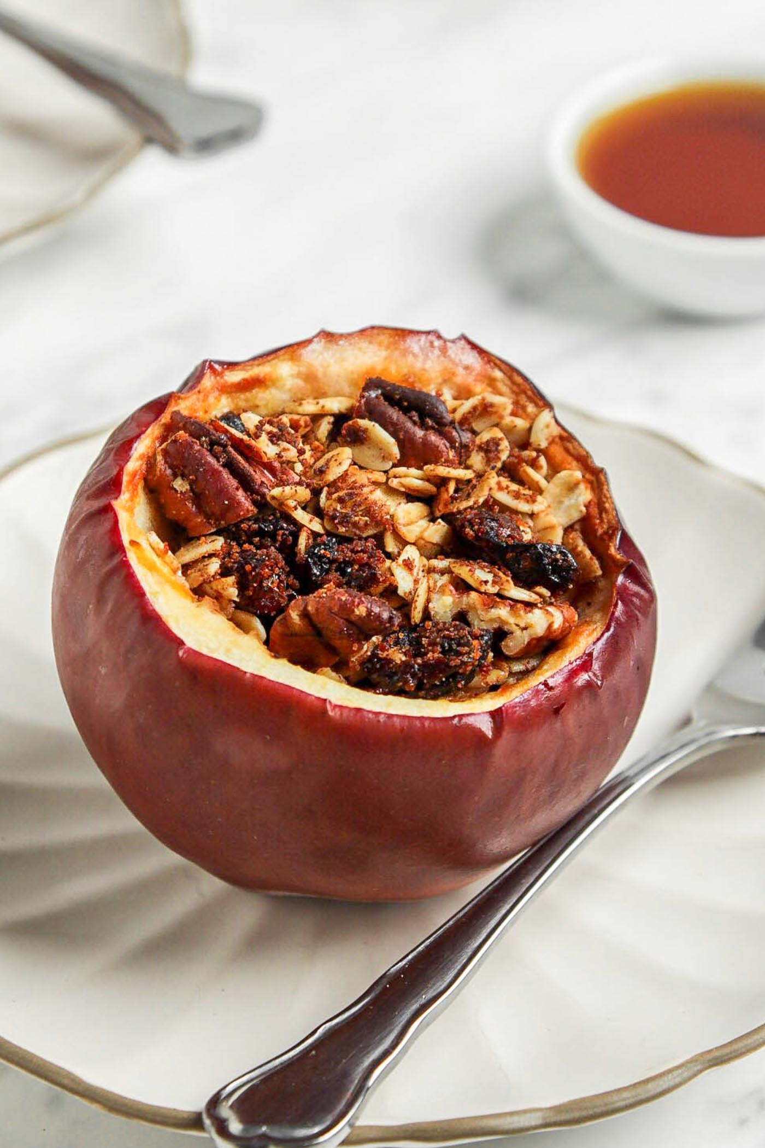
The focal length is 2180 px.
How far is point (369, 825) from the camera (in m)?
0.278
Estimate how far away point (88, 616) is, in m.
0.283
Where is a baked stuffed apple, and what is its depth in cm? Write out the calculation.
Location: (351, 616)
Opposite edges: (53, 593), (654, 639)
Span in pixels = √((654 - 53)² + (639 - 593)²) = 603 px
Actual span ≈ 7.9 cm
Distance = focal length · actual span / span in pixels = 2180 · 7.9 / 603 = 28.6 cm
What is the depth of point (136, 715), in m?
0.278
